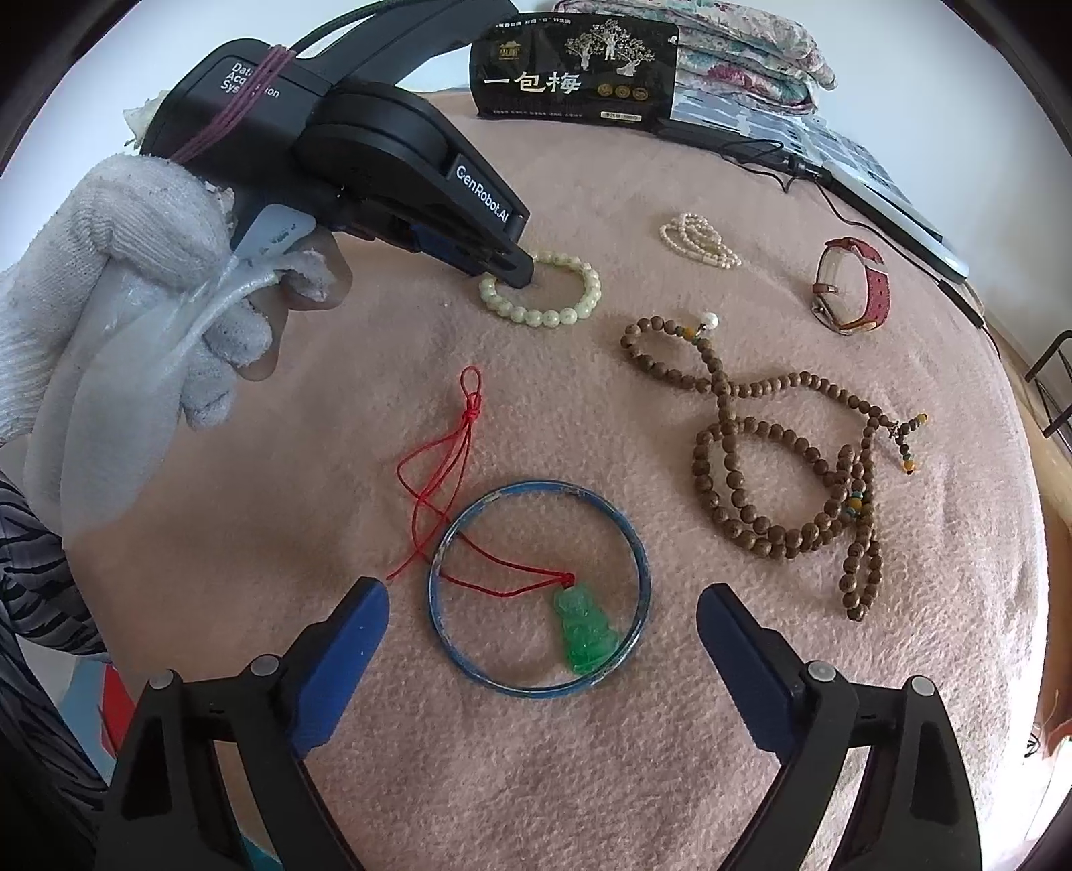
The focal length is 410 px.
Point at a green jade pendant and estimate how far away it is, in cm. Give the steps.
Location: (589, 639)
Edge pixels: (563, 636), (606, 615)
Size in pixels = sqrt((606 - 563)^2 + (636 - 615)^2) = 48 px
Actual size ≈ 1.4 cm
Distance = focal length * actual size / size in pixels = 410 * 1.4 / 48 = 12.0 cm
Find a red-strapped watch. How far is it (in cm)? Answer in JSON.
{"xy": [828, 307], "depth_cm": 19.0}
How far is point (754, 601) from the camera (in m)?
0.12
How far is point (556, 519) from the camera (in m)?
0.14
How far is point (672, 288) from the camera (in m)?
0.19
